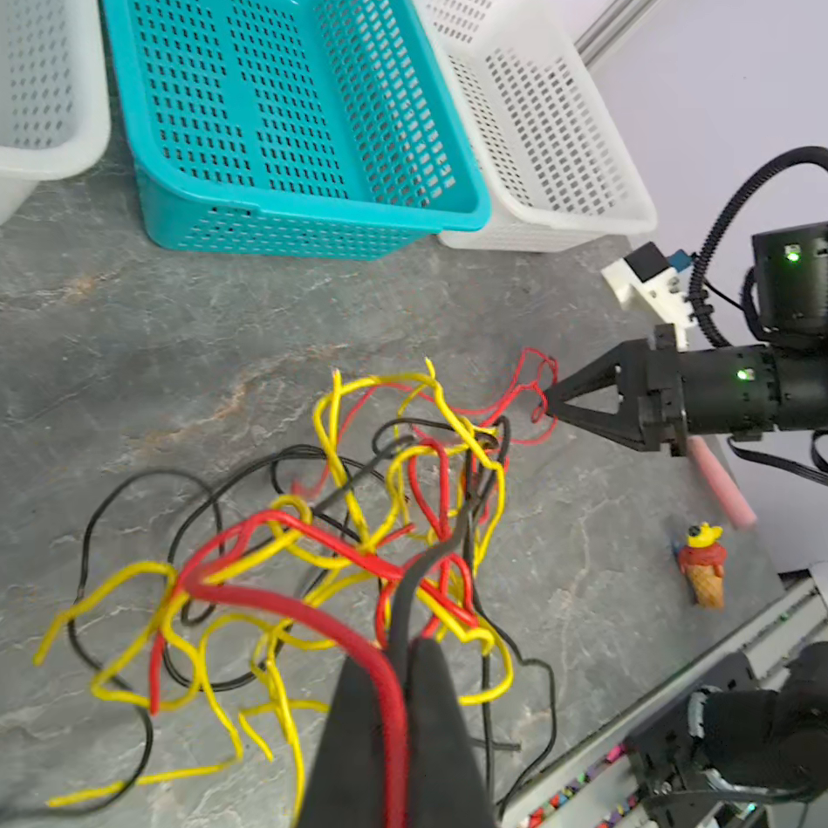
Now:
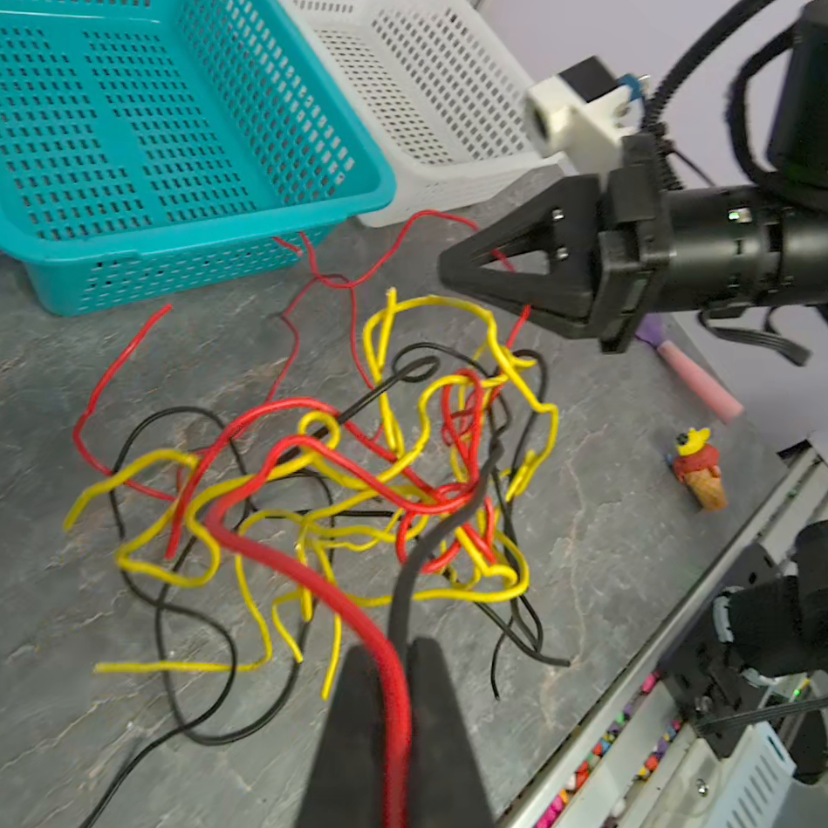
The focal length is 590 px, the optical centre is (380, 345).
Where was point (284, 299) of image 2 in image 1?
[356, 290]
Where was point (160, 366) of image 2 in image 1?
[234, 318]
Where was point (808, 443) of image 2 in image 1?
[808, 573]
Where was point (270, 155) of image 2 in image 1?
[373, 154]
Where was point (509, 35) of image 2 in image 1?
[612, 100]
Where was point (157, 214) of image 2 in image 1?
[260, 178]
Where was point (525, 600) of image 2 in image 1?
[511, 641]
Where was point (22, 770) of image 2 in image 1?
[43, 648]
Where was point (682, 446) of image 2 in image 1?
[693, 537]
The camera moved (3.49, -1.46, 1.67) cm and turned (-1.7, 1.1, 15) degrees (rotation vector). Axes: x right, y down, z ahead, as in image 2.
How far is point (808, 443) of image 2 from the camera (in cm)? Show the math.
Match in image 1: (808, 573)
Lens distortion: small, but non-square pixels can throw off triangulation
Depth ≈ 70.8 cm
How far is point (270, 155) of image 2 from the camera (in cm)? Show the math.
Match in image 1: (373, 154)
Lens distortion: small, but non-square pixels can throw off triangulation
Depth ≈ 50.0 cm
